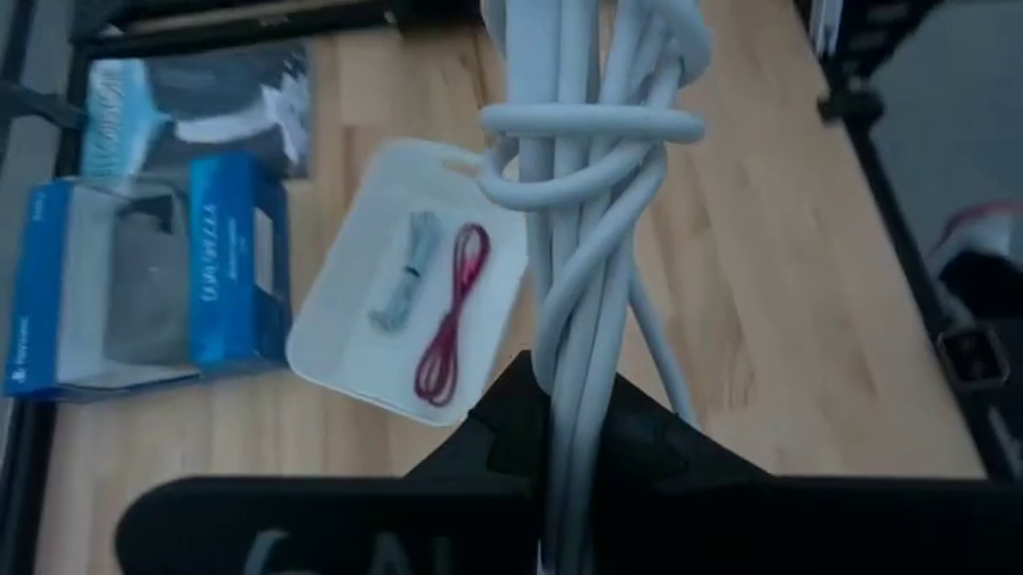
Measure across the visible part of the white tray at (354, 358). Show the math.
Actual span ≈ 15.0 cm
Edges: (333, 245), (510, 311)
Apparent span = √((510 - 333)² + (311 - 245)²) = 189 px
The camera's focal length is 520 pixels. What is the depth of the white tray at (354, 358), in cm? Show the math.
Depth = focal length · actual span / apparent span = 520 · 15.0 / 189 = 41.3 cm
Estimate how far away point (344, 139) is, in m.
0.497
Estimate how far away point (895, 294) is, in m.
0.437
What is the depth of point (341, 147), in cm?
49.5
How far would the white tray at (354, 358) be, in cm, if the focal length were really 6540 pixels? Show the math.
Depth = focal length · actual span / apparent span = 6540 · 15.0 / 189 = 519.0 cm
